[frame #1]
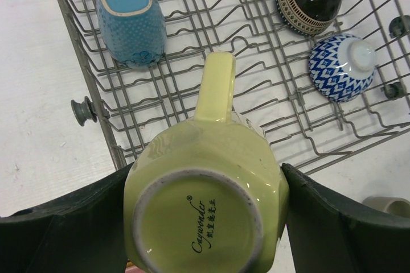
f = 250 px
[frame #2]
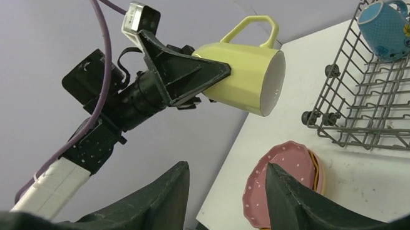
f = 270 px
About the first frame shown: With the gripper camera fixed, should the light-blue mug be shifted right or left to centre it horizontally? right
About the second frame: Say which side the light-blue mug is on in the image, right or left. right
